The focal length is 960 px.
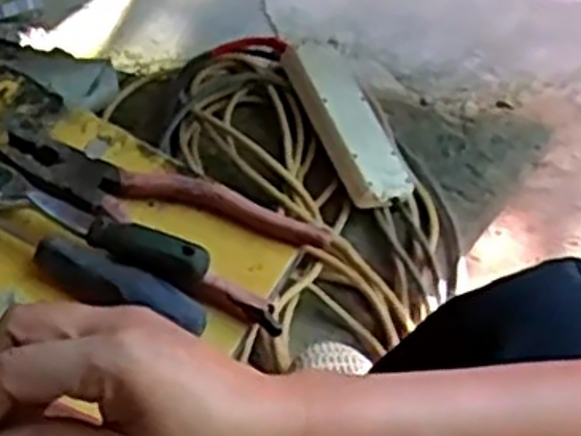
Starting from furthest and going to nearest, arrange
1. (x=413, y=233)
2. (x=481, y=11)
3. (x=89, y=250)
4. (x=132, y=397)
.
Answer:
(x=481, y=11), (x=413, y=233), (x=89, y=250), (x=132, y=397)

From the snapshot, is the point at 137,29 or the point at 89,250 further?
the point at 137,29

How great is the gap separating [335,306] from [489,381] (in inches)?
24.31

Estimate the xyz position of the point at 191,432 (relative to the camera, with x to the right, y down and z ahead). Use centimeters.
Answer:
(-3.8, 8.2, 36.6)

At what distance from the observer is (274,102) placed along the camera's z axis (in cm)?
116.0

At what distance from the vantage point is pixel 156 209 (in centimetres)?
55.3

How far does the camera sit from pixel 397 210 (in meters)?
1.096

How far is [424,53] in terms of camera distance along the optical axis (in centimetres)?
141.4

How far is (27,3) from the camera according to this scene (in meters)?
1.235

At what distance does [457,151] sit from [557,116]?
0.153 metres

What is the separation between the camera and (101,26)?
1245mm

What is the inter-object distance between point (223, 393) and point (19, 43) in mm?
915

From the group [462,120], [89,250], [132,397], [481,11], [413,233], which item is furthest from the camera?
[481,11]

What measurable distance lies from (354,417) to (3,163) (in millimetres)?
263

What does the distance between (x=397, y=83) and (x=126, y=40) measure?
0.362 metres

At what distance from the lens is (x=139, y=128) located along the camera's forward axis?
1.154 meters

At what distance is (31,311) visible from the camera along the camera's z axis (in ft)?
1.248

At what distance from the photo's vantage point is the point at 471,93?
1.274m

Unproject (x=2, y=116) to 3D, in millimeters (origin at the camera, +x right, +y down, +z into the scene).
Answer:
(-176, -62, 571)

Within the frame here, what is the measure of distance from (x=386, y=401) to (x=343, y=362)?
52.6 centimetres

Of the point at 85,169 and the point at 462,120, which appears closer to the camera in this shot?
the point at 85,169

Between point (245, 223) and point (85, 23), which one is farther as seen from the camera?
point (85, 23)

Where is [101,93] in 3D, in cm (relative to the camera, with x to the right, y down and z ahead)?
(-21.4, -14.1, 106.4)
